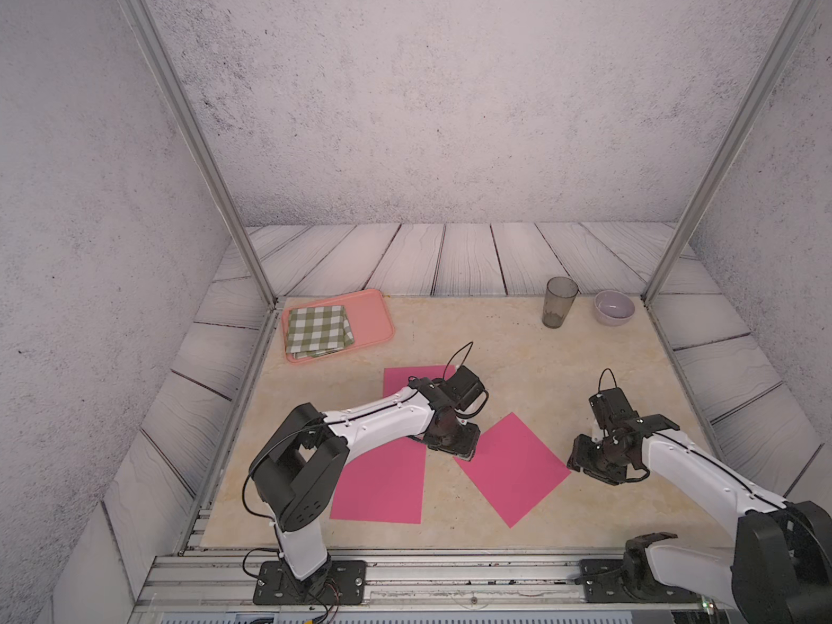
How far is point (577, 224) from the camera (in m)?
1.093
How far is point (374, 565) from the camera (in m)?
0.776
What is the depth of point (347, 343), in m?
1.121
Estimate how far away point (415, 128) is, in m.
0.905
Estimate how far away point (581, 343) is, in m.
1.132
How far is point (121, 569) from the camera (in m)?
0.694
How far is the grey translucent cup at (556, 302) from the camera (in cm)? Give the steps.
Opposite edges: (546, 326), (566, 277)
Actual size ≈ 14.8 cm
Size in pixels = √((566 − 546)² + (326 − 277)²) = 53 px
Focal length ≈ 400 px
Depth = focal length × actual size / size in pixels = 400 × 14.8 / 53 = 111.7 cm
